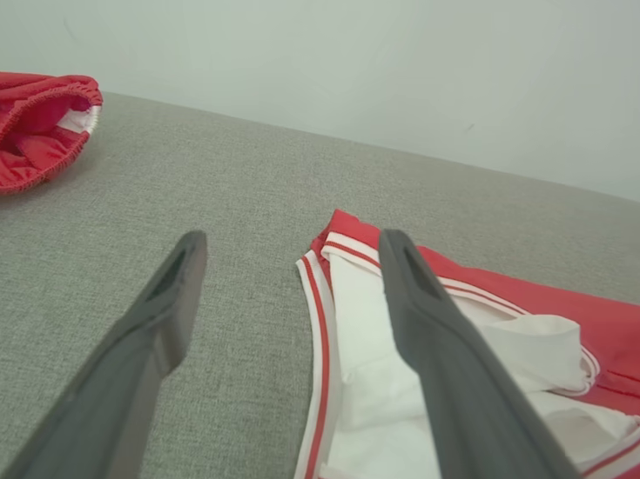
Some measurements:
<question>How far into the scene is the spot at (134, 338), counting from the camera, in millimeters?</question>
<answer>Depth: 74 millimeters.</answer>
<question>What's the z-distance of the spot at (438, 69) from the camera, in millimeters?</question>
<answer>It's roughly 597 millimeters from the lens.</answer>
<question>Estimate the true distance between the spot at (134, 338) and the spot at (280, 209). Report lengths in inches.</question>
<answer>Close to 9.2 inches.</answer>
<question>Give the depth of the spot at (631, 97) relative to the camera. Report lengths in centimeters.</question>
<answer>Roughly 63.1 centimeters.</answer>
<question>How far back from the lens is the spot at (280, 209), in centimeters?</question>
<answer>It's 30.4 centimeters away.</answer>
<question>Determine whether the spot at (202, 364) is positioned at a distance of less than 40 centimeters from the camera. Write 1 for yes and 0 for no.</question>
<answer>1</answer>
